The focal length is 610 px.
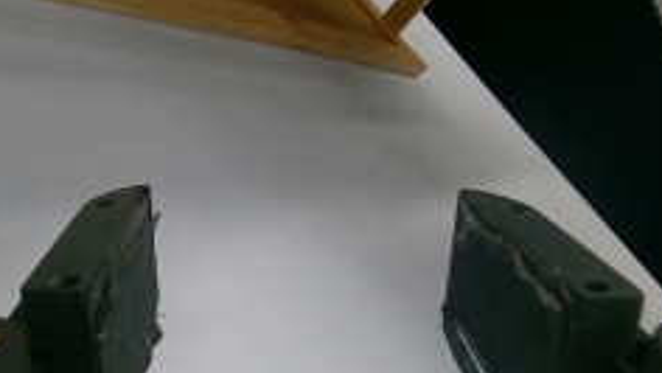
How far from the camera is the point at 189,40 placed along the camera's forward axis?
29.0cm

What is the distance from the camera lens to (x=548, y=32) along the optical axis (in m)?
1.240

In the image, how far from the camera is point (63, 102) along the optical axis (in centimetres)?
20.2

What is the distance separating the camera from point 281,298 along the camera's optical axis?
212 millimetres

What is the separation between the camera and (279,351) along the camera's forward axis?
193mm

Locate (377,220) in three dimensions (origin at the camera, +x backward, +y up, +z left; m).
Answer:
(-0.298, -0.017, -0.022)

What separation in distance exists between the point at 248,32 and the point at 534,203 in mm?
272

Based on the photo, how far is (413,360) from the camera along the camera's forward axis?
24.1 centimetres

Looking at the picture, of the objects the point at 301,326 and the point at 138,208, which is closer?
the point at 138,208

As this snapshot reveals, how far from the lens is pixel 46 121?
191mm

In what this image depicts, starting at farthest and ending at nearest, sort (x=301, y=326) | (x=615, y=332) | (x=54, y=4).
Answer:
(x=54, y=4) > (x=301, y=326) > (x=615, y=332)

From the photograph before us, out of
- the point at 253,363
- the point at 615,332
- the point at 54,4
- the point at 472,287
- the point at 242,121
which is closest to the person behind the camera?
the point at 615,332

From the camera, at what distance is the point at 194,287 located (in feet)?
0.613

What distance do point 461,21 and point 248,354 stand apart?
124.1 cm

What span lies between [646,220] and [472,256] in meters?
1.193

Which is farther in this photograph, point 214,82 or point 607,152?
point 607,152

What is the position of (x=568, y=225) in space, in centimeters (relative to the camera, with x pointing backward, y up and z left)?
(-50.5, -3.3, -18.7)

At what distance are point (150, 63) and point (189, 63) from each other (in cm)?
2.5

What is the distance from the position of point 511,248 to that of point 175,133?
0.168m

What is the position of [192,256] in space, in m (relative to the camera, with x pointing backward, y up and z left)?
(-0.196, -0.023, 0.046)

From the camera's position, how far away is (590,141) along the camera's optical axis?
1.211 m

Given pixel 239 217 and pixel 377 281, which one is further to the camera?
pixel 377 281

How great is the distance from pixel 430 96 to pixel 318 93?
0.162 meters
